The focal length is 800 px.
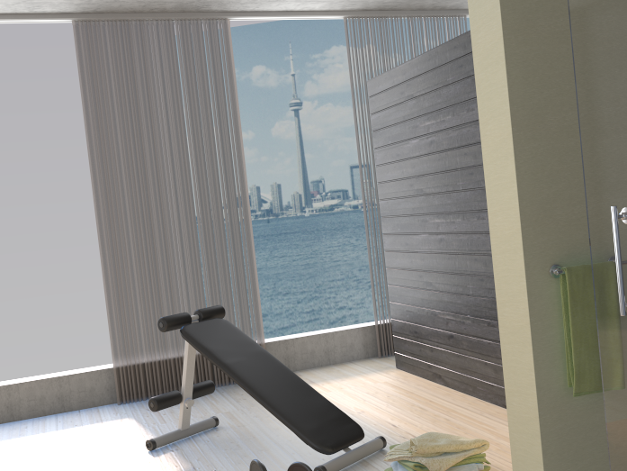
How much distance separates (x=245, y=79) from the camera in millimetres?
36141

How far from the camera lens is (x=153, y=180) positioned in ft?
19.2

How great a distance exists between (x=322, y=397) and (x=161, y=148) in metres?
2.57

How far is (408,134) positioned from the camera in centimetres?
530

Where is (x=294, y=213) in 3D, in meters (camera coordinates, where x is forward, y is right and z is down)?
(36.01, -0.84, -0.97)

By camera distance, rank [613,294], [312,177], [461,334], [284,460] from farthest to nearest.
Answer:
[312,177] > [461,334] > [284,460] > [613,294]

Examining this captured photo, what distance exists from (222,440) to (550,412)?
238 centimetres

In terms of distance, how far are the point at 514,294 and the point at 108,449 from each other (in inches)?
113

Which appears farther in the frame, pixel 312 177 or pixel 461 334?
pixel 312 177

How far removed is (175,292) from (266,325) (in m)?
30.9

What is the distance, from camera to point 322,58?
35.4 metres

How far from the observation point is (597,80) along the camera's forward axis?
2.18m

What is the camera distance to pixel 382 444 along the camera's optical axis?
157 inches

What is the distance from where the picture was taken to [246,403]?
17.5ft

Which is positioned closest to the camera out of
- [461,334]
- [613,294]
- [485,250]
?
[613,294]

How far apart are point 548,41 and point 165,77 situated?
3.79 metres

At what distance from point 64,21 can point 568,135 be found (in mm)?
4187

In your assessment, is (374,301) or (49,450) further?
(374,301)

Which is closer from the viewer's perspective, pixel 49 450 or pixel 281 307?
pixel 49 450

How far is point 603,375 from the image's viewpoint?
2289mm

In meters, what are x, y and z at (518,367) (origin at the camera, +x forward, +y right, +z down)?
(2.68, 0.70, 0.45)

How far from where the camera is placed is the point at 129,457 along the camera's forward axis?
14.5 feet

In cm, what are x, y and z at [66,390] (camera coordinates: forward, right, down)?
(573, -175, 110)
